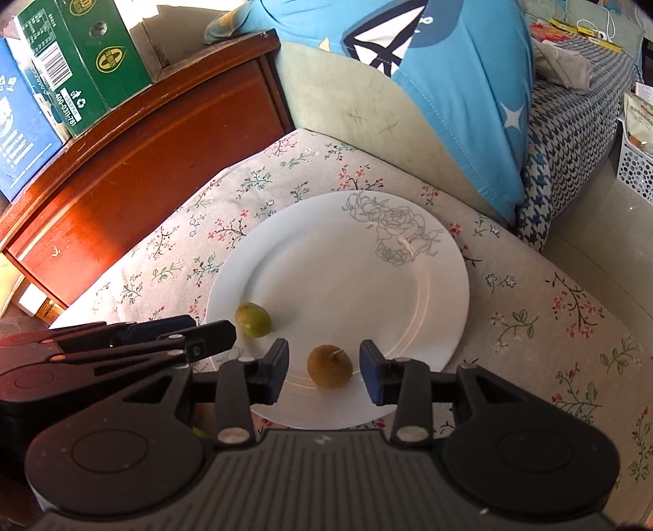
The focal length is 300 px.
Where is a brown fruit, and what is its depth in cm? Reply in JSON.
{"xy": [329, 366], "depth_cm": 16.7}
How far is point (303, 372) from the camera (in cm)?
19.7
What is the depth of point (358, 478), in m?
0.045
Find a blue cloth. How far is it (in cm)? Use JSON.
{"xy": [461, 58], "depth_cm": 14.8}
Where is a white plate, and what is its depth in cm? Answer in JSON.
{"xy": [341, 268], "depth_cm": 24.1}
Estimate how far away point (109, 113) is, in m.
0.241
